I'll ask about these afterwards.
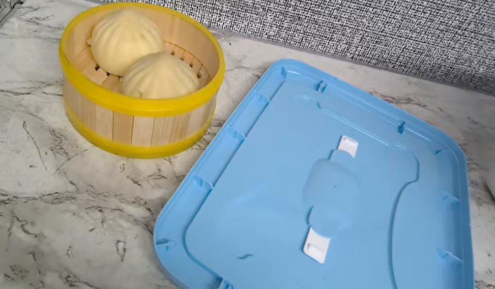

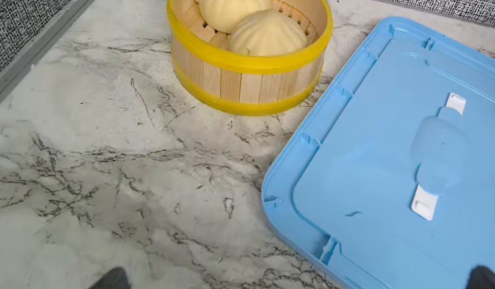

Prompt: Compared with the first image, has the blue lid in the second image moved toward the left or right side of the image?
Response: right

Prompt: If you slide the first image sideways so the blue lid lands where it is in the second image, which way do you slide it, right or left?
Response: right

